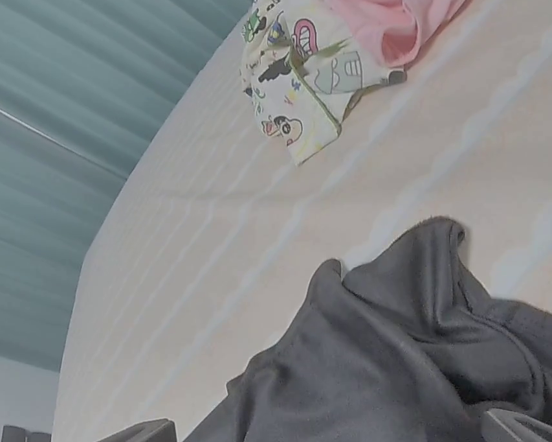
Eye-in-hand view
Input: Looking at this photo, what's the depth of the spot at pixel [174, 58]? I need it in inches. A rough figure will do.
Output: 57 in
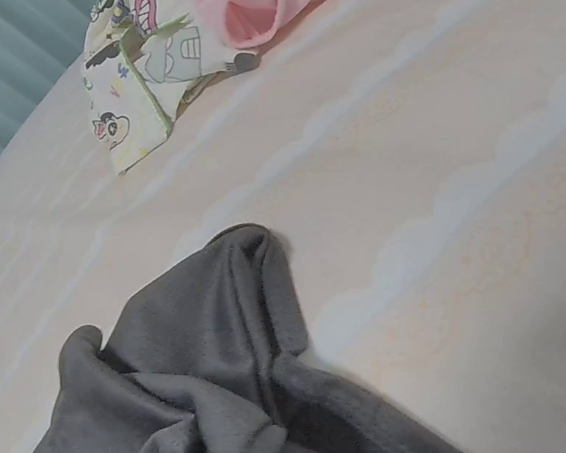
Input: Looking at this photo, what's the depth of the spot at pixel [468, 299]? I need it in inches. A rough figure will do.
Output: 4 in
